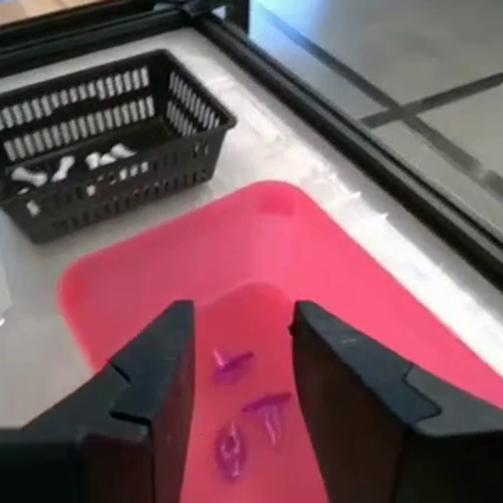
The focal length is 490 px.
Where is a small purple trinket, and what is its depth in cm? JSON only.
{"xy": [229, 443], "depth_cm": 22.3}
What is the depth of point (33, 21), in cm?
49.0
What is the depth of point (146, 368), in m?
0.073
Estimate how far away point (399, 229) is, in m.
0.311
